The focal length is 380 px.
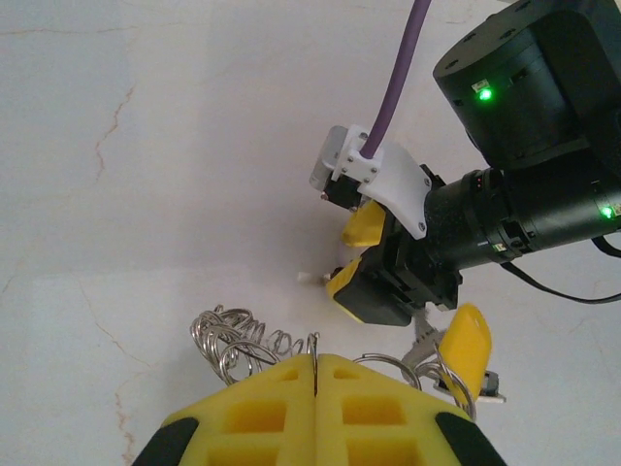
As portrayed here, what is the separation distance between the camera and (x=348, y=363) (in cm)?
8.4

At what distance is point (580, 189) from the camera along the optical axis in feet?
0.606

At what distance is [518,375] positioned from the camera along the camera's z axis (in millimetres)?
362

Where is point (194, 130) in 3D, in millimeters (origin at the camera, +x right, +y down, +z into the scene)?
(-102, -89, 334)

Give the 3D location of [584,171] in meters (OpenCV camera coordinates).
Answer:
(0.132, -0.030, 0.183)

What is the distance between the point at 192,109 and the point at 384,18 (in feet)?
0.931

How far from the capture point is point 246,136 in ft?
1.148

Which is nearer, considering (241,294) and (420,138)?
(241,294)

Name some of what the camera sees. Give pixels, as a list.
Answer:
- thin grey wire keyring [236,342]

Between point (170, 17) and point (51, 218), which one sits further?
point (170, 17)

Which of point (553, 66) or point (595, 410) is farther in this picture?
point (595, 410)

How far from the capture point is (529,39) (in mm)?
150

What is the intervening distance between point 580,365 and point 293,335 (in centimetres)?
31.1

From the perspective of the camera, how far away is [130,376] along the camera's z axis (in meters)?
0.257

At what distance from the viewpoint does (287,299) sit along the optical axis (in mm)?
312

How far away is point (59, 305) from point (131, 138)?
141 mm

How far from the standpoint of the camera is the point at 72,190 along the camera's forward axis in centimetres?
28.5

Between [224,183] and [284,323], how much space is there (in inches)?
5.07
